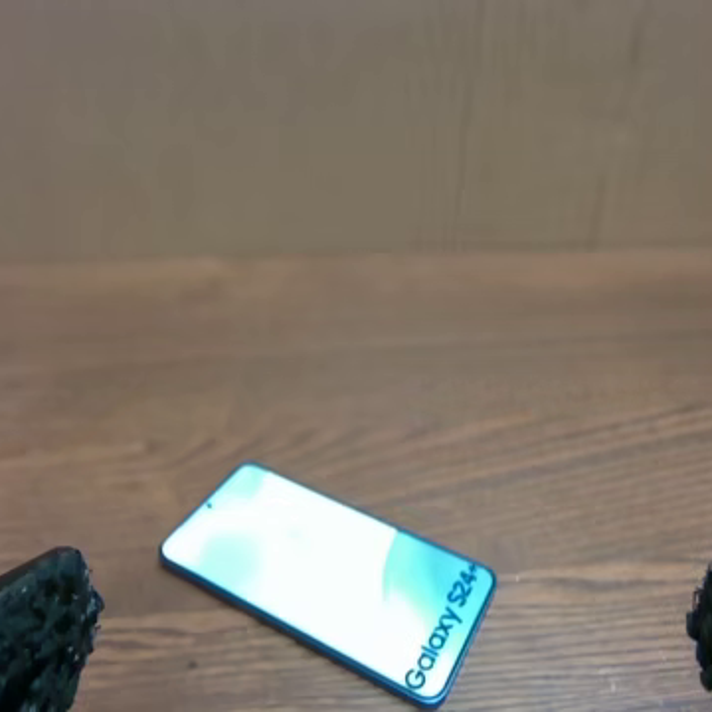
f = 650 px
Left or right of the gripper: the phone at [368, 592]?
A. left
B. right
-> A
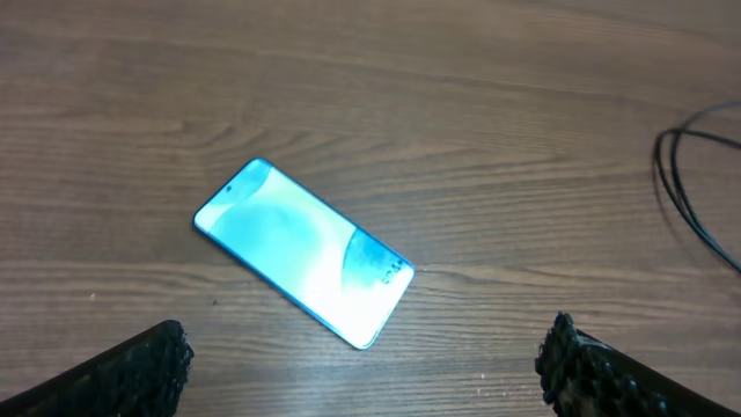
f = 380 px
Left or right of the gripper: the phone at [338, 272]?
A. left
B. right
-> A
